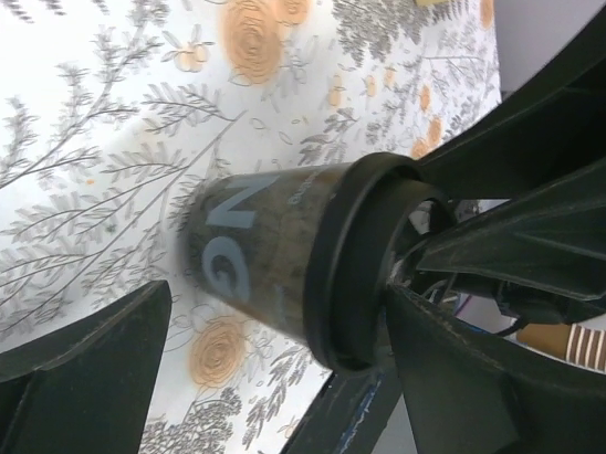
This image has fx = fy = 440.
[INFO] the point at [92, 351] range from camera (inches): 3
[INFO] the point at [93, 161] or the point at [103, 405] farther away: point at [93, 161]
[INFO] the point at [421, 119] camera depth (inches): 16
